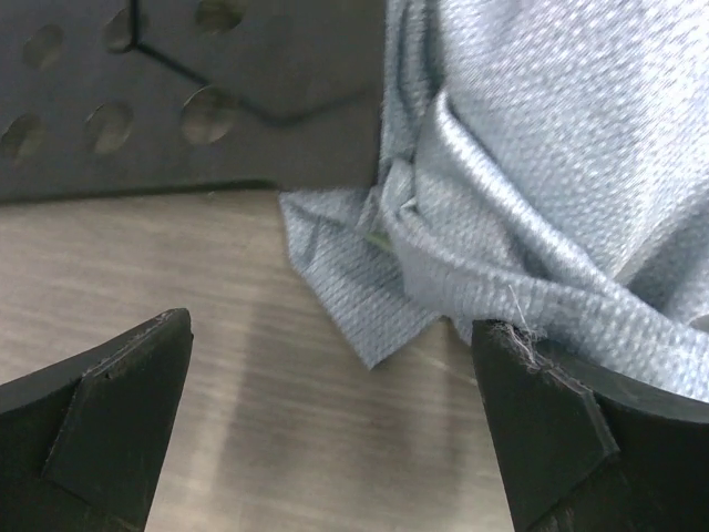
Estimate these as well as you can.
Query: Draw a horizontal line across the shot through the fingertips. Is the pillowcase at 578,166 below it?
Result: no
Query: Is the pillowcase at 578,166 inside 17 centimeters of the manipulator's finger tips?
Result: yes
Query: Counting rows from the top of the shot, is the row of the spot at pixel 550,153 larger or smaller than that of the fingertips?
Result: smaller
